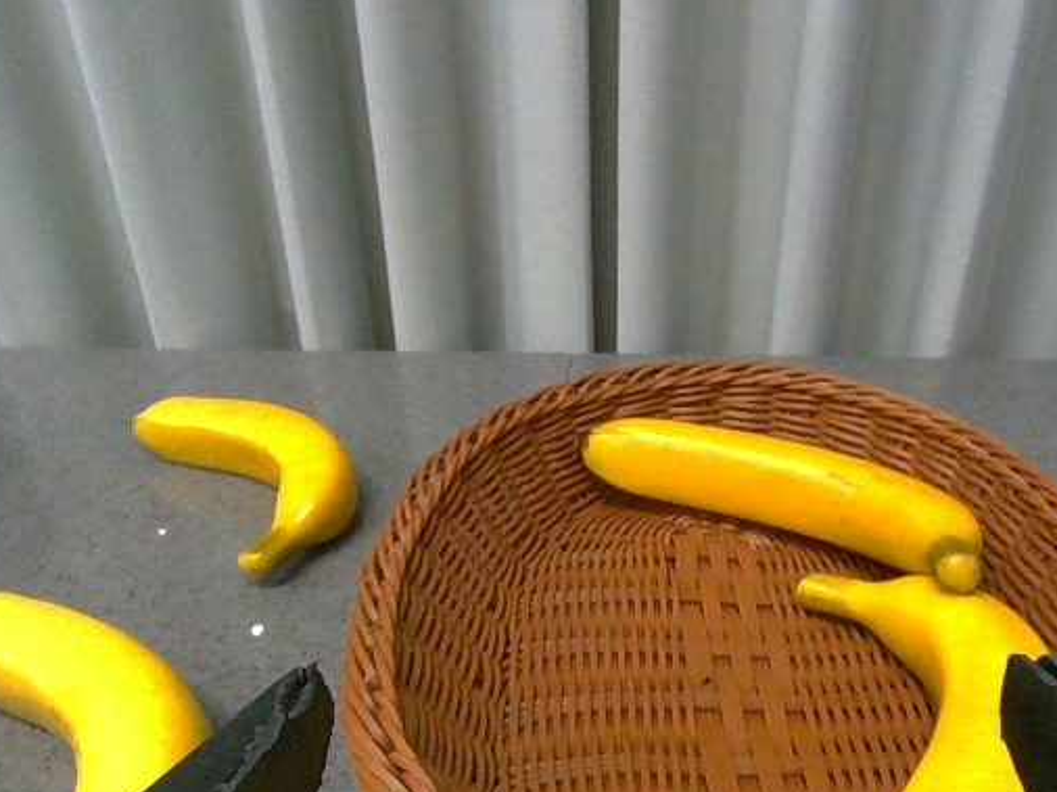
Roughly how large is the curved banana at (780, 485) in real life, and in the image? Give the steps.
True size: about 17.7 cm
Endpoints: (593, 429), (981, 546)
Size in pixels = sqrt((981 - 593)^2 + (546 - 429)^2) = 405 px
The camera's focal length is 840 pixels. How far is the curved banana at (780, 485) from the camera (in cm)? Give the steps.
Distance = focal length * true size / size in pixels = 840 * 17.7 / 405 = 36.7 cm
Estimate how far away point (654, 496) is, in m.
0.40
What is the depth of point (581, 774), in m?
0.28
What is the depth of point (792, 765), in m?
0.28
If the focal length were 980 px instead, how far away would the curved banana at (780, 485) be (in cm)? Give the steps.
Distance = focal length * true size / size in pixels = 980 * 17.7 / 405 = 42.8 cm
